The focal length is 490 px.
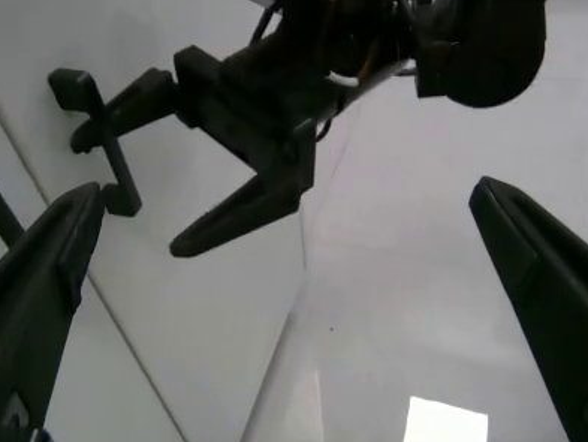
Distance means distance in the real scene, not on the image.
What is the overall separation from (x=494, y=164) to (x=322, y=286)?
0.542 metres

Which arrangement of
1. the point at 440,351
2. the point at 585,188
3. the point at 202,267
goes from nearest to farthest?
1. the point at 202,267
2. the point at 440,351
3. the point at 585,188

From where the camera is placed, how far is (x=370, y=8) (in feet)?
0.944

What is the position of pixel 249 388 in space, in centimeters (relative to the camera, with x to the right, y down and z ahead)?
(-6.4, 23.5, 68.5)

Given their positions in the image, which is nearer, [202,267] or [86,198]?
[86,198]

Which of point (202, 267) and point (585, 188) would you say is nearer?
point (202, 267)

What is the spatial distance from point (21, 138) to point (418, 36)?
238 millimetres

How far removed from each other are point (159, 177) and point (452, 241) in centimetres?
78.4

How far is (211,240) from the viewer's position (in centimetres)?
26.1

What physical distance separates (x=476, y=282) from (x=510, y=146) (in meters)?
0.440

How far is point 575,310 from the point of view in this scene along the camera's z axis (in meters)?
0.095

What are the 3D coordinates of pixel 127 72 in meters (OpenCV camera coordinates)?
(-0.120, -0.107, 0.347)

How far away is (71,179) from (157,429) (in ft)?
0.860

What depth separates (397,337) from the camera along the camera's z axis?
2.944ft

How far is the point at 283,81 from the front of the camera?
0.279 meters

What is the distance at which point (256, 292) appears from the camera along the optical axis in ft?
2.149

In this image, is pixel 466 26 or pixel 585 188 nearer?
pixel 466 26

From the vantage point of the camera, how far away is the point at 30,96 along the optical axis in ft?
0.878

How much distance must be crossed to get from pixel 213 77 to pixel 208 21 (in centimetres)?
18.9

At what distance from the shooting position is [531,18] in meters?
0.284

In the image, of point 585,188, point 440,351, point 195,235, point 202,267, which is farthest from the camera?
point 585,188

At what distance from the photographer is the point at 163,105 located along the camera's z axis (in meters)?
0.304

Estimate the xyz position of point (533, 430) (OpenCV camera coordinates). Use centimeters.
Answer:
(36.9, 32.5, 78.6)
